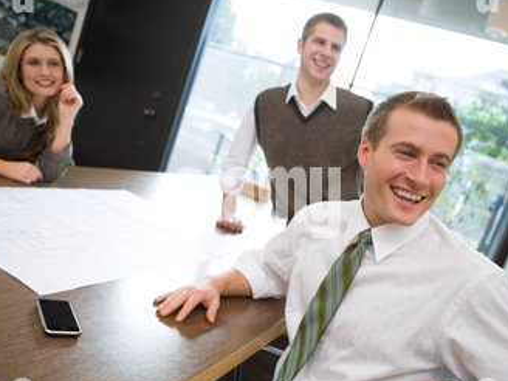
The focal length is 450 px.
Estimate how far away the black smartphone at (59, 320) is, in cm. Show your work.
Edge pixels: (38, 299), (79, 335)
Actual size across the line of sight ≈ 9.4 cm
Size in pixels = √((79 - 38)² + (335 - 299)²) = 55 px
Distance = focal length · actual size / size in pixels = 450 · 9.4 / 55 = 76.9 cm
